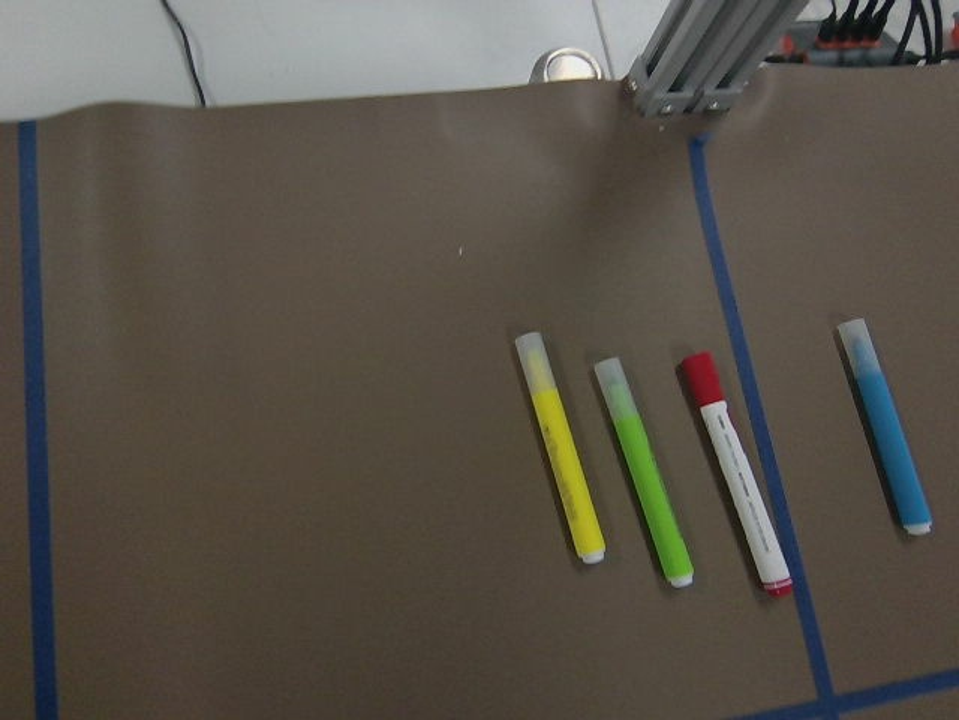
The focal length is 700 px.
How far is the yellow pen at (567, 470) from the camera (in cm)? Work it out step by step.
Real size ~ 13.6 cm
Edges: (527, 335), (595, 562)
Size in the image = sqrt((595 - 527)**2 + (562 - 335)**2) = 237 px
Depth = focal length * real size / size in the image = 700 * 13.6 / 237 = 40.2 cm
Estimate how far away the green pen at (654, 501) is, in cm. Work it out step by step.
Real size ~ 13.6 cm
Edges: (607, 360), (683, 585)
Size in the image = sqrt((683 - 607)**2 + (585 - 360)**2) = 237 px
Depth = focal length * real size / size in the image = 700 * 13.6 / 237 = 40.2 cm
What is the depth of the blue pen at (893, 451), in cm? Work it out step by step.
Real size ~ 13.9 cm
Edges: (850, 321), (921, 534)
Size in the image = sqrt((921 - 850)**2 + (534 - 321)**2) = 225 px
Depth = focal length * real size / size in the image = 700 * 13.9 / 225 = 43.2 cm
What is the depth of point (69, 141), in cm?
38.0
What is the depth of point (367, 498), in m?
0.382
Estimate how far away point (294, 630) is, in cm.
36.7
